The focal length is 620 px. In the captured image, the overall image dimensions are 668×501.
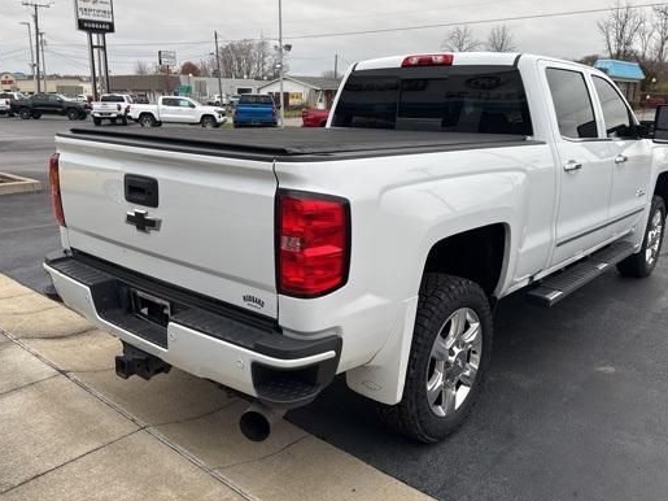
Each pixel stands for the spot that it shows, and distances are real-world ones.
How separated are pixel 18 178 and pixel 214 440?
9.82 metres

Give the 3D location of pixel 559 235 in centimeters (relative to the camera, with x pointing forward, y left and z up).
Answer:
(389, -142, 9)

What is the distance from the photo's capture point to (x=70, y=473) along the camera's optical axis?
2854 mm

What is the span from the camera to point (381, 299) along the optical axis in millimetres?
2517

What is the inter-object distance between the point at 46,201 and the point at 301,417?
25.3 feet

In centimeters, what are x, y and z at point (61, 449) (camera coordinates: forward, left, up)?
(303, 133, -97)

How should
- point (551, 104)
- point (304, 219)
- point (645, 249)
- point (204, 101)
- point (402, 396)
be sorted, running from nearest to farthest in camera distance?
point (304, 219)
point (402, 396)
point (551, 104)
point (645, 249)
point (204, 101)

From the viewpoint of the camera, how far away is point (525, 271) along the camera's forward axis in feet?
11.9

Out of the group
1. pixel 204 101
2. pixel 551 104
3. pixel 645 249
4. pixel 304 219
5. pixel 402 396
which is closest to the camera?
pixel 304 219

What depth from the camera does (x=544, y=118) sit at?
3778 mm

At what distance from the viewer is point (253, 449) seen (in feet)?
10.2

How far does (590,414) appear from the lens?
3.48 metres

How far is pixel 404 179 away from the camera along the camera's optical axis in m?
2.55

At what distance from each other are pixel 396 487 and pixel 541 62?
2755 mm

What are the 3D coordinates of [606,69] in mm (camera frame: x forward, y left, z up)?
(43879, -19487, 12952)

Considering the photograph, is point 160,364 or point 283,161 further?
point 160,364

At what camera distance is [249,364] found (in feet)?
7.58

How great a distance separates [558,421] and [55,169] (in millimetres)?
3129

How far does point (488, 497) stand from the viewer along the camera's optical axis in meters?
2.75

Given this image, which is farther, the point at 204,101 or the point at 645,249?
the point at 204,101

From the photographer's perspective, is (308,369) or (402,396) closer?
(308,369)

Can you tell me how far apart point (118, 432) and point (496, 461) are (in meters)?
1.90

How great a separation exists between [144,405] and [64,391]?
0.53 metres
